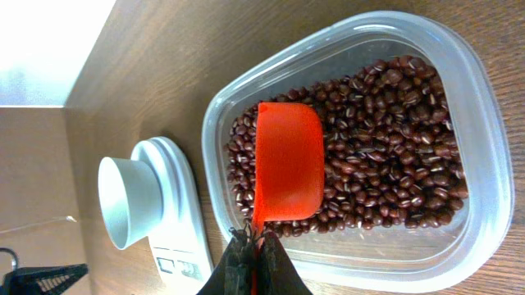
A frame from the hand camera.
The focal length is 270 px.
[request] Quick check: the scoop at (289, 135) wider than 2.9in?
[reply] No.
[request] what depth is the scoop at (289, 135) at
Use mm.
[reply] 122mm.
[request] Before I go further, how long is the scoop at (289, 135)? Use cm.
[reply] 5.7cm.
